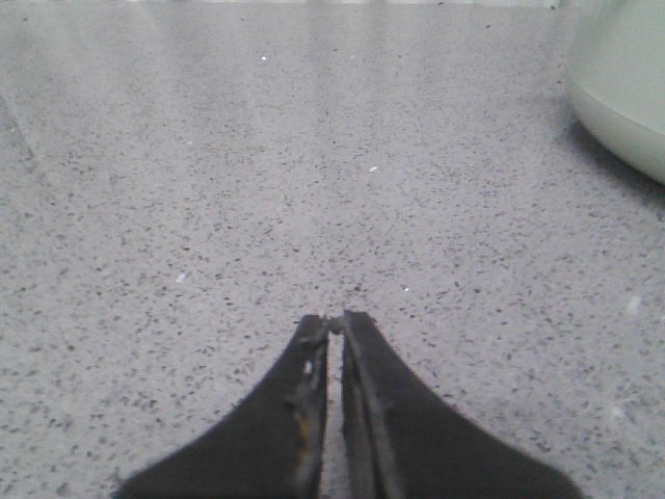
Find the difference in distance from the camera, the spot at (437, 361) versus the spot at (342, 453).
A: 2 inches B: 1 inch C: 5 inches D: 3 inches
B
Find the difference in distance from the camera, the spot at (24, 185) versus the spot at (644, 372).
4 inches
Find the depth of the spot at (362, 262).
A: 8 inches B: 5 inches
A
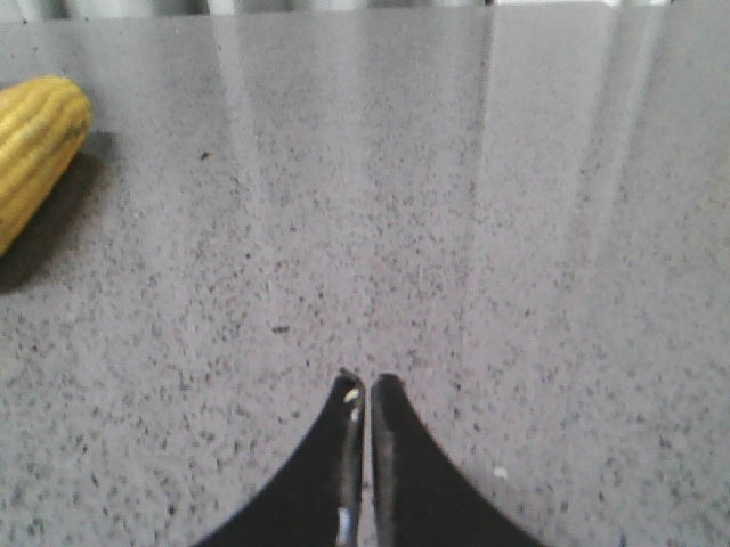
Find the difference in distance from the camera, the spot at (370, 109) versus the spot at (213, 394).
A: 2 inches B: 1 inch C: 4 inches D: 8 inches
D
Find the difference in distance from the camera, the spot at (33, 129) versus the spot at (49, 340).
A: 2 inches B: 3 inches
A
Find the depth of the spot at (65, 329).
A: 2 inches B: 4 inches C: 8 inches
C
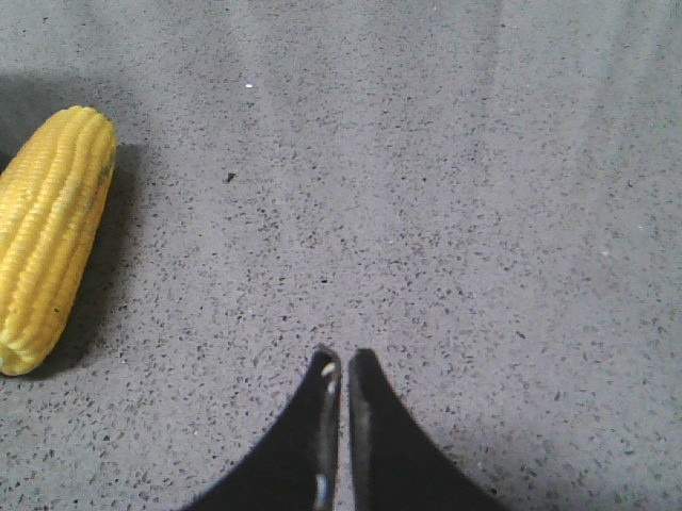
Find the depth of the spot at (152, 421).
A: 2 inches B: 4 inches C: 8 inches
C
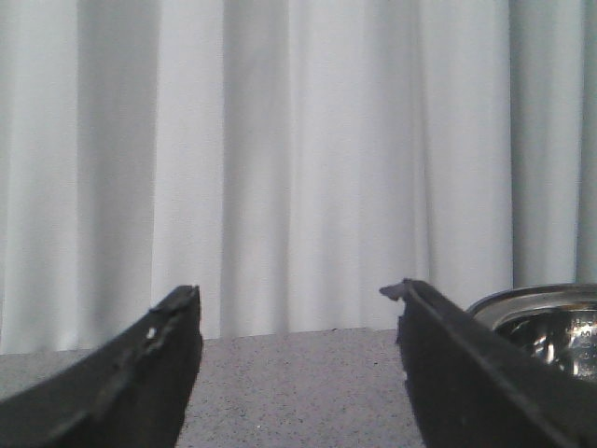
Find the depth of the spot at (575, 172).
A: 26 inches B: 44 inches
A
